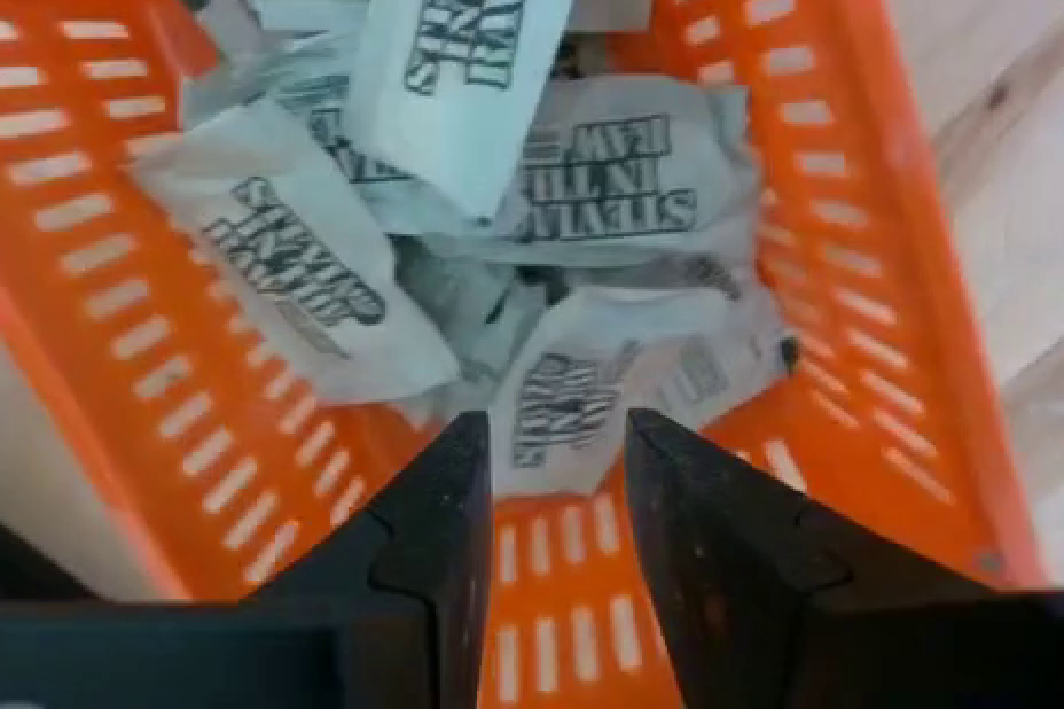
- est. distance the orange bin near (5, 33) to the small white packet near (251, 189): 41 mm.
- the orange bin camera distance: 108 mm.
- length (the small white packet near (251, 189)): 59 mm.
